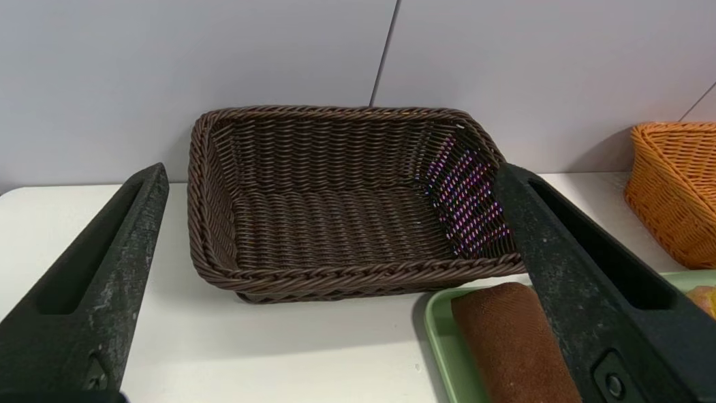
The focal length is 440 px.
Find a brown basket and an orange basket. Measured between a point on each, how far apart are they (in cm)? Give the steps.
Brown basket: pixel (344, 209), depth ≈ 49.2 cm
Orange basket: pixel (680, 185), depth ≈ 47.2 cm
Difference across the image ≈ 36.4 cm
Depth difference = 49.2 − 47.2 = 2.0 cm
Total distance = √(difference across the image² + depth difference²) = √(36.4² + 2.0²) = 36.5 cm
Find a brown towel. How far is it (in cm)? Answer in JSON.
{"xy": [499, 315], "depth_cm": 36.7}
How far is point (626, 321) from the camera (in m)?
0.071
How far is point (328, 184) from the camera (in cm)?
50.6
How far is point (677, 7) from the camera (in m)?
0.422
